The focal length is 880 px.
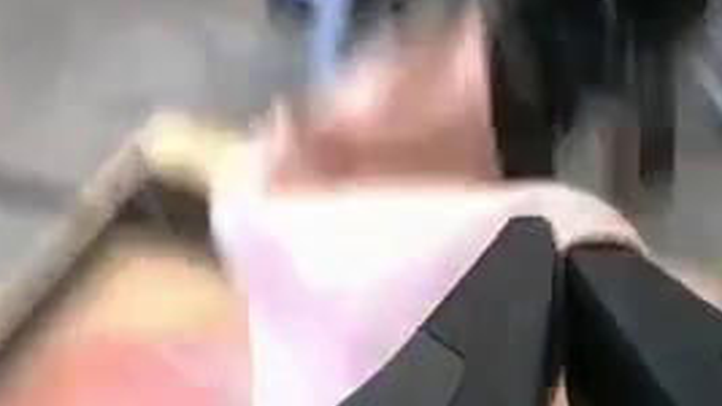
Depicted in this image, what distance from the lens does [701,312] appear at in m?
0.076

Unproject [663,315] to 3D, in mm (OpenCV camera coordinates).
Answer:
(27, 10, 76)

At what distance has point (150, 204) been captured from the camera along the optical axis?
85.7 centimetres

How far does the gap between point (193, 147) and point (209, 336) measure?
0.766ft

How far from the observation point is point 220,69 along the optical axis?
2.471 metres

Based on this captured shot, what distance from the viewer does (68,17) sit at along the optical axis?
253.8 cm

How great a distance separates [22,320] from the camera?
29.38 inches

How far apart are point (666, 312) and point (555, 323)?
1.1 centimetres

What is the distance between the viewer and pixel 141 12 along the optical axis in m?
2.608

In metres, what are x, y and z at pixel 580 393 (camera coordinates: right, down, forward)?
(0.023, 0.020, 0.091)

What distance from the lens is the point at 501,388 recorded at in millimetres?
65

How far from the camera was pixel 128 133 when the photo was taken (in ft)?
7.269

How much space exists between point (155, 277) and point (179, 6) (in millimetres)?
2019

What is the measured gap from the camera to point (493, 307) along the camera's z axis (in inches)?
3.12

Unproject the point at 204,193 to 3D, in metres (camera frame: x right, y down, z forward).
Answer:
(-0.149, -0.011, 0.878)
